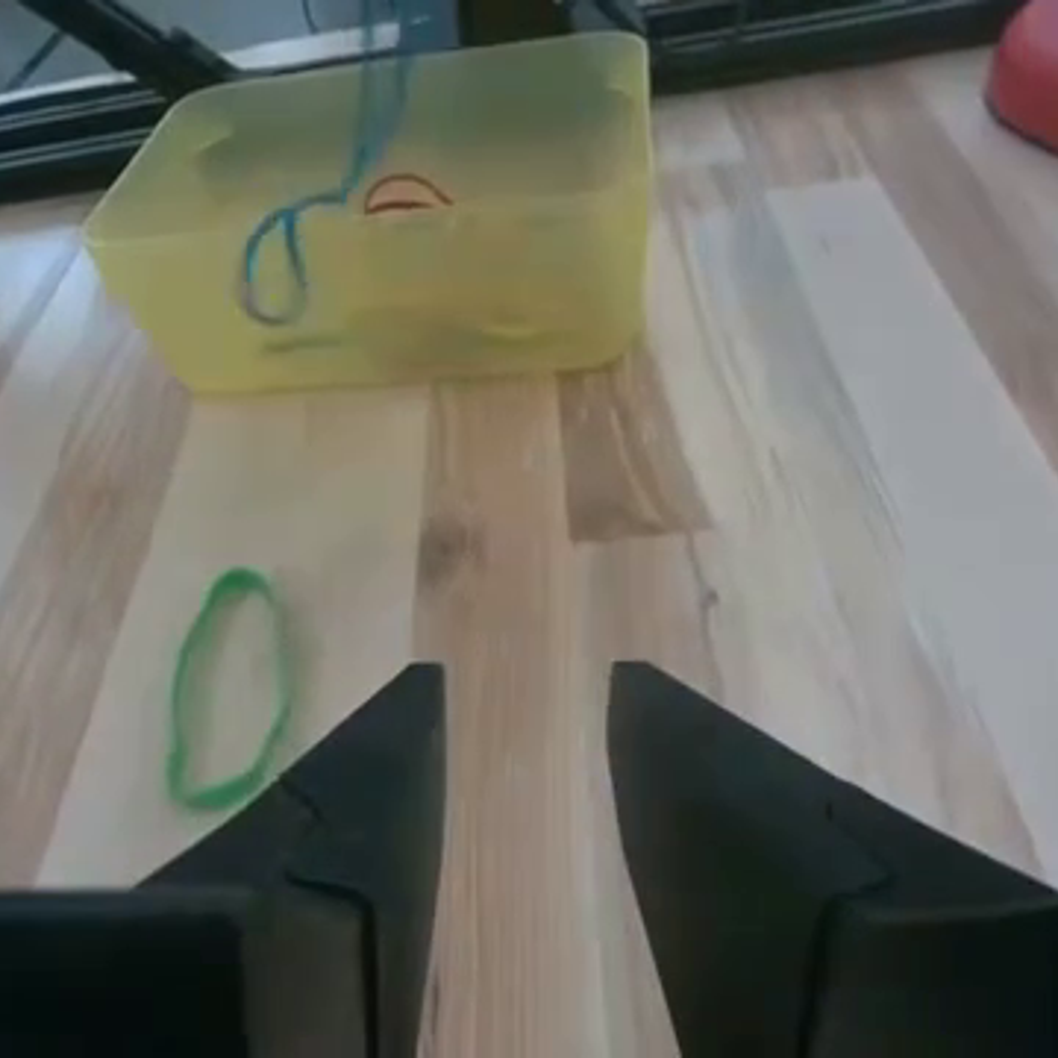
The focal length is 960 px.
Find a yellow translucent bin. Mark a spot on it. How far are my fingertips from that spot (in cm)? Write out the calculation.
Where the fingertips would meet: pixel (533, 698), depth ~ 10.9 cm
Yellow translucent bin: pixel (483, 283), depth ~ 30.6 cm
Forward = object depth - fingertip depth = 30.6 - 10.9 = 19.7 cm
Right of the fingertips ~ 0.3 cm
Down from the fingertips ~ -9.9 cm
Total distance = sqrt(forward**2 + right**2 + down**2) = sqrt(19.7**2 + 0.3**2 + (-9.9)**2) = 22.0 cm
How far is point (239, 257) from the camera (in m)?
0.302
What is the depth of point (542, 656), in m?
0.244
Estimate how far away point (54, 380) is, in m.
0.378
